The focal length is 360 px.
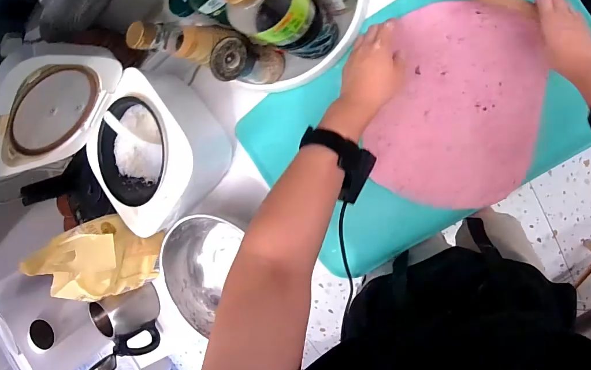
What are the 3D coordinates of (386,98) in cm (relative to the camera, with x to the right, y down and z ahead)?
(10.6, -10.5, 41.1)

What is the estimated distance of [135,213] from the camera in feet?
1.82

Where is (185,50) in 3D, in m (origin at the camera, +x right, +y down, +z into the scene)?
(-0.160, -0.179, 0.448)

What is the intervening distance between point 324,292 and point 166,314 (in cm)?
86.4

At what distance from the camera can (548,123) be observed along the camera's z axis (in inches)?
16.95

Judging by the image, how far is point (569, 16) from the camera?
12.31 inches

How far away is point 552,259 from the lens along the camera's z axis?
1.14 meters

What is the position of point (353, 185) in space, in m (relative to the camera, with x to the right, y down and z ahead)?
(0.068, 0.000, 0.419)

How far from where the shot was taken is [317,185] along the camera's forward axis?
349 mm

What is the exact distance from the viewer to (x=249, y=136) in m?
0.61

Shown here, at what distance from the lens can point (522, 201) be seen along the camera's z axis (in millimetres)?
1166

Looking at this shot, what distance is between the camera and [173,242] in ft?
2.09

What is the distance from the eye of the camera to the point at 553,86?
41.0 centimetres
